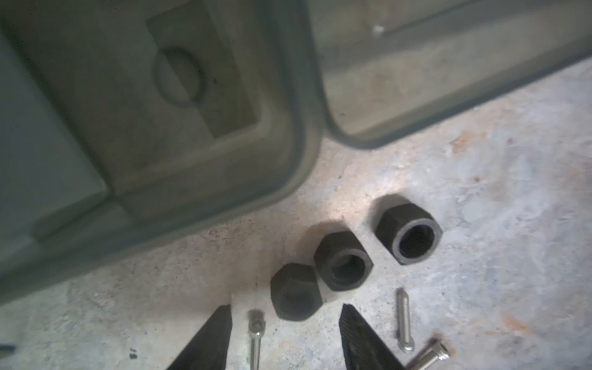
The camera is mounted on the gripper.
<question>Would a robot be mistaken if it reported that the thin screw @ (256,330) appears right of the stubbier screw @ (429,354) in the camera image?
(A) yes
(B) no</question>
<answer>A</answer>
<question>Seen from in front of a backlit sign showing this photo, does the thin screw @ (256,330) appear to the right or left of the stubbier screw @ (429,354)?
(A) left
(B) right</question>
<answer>A</answer>
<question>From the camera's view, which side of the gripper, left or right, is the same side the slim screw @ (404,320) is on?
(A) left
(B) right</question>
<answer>B</answer>
